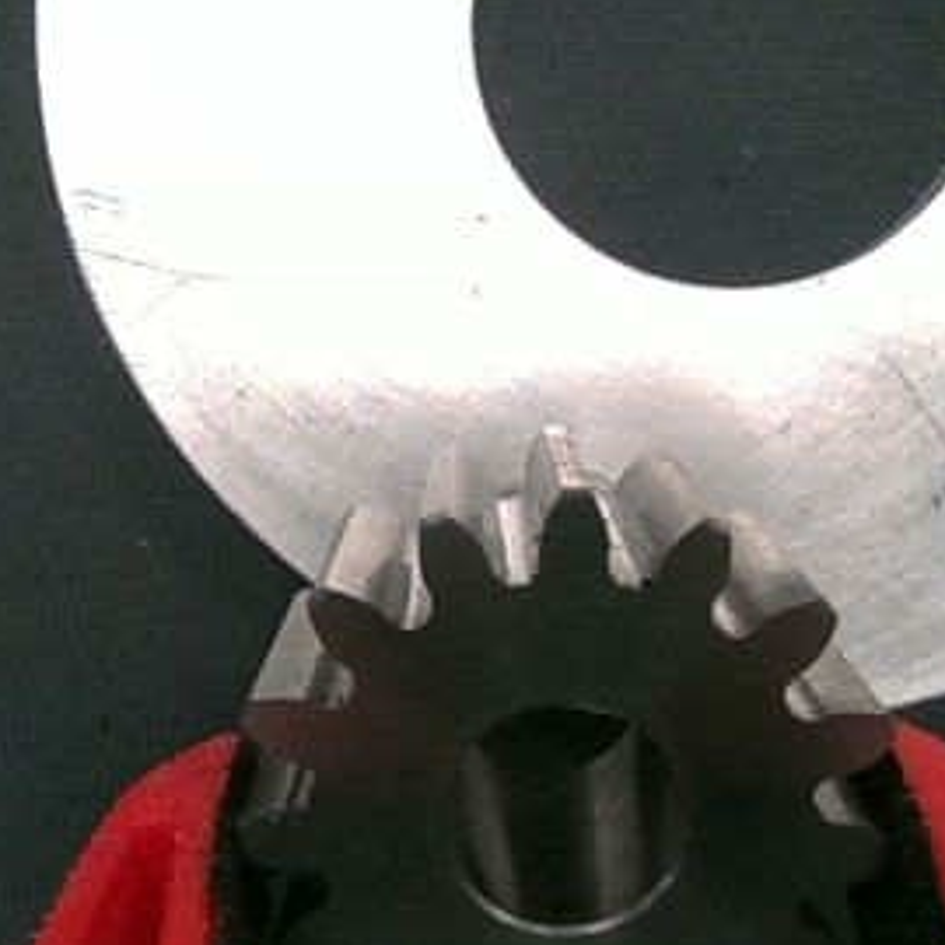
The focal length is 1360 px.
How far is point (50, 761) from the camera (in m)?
0.146
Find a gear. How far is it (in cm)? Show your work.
Pixel: (642, 820)
Opposite edges: (271, 651), (846, 900)
Size in the image = sqrt((846 - 271)^2 + (900 - 651)^2) = 627 px
True size: about 4.0 cm
Depth = focal length * true size / size in the image = 1360 * 4.0 / 627 = 8.7 cm
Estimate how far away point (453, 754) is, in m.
0.082
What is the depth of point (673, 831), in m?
0.085
